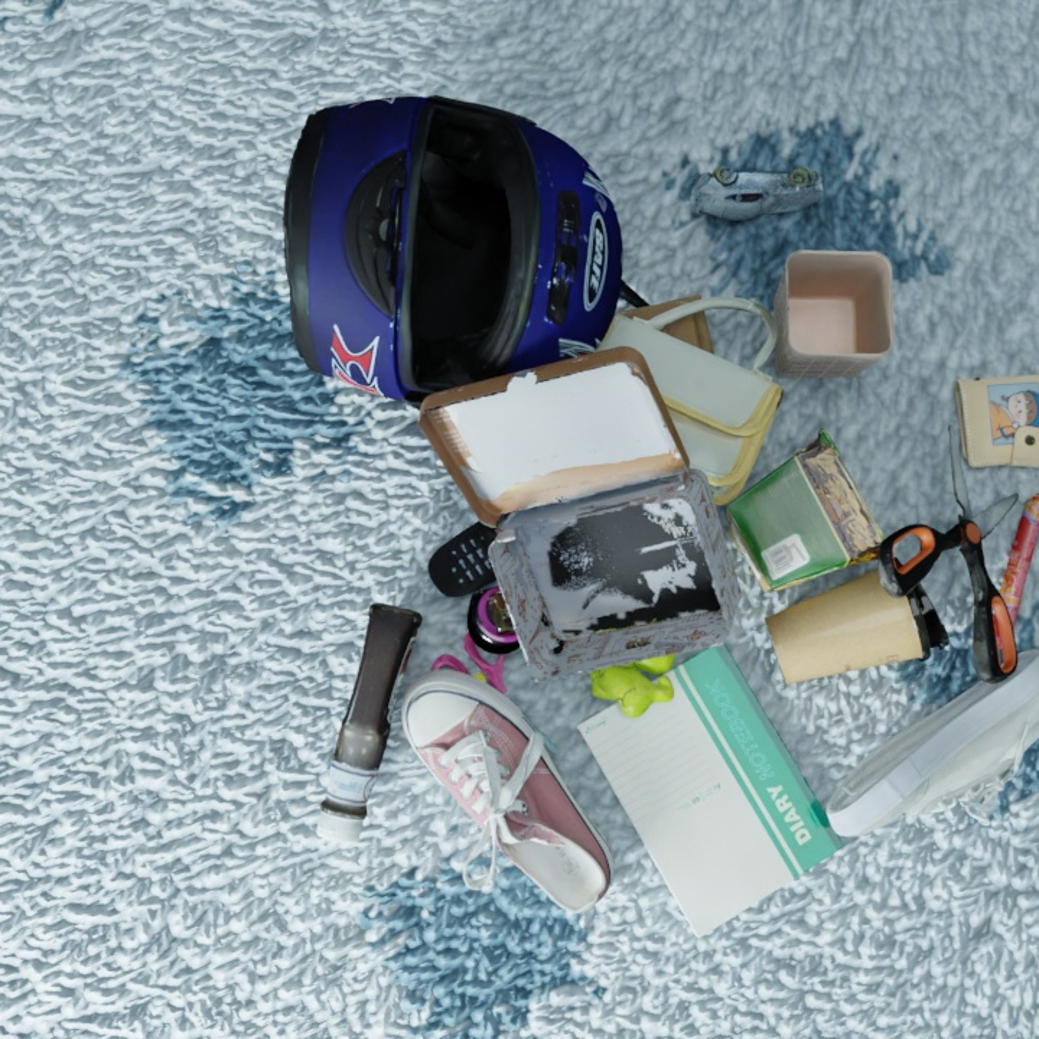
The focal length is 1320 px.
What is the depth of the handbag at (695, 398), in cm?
111.5
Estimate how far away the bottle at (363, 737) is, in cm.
109.3
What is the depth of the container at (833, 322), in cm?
114.8
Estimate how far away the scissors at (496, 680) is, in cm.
113.8
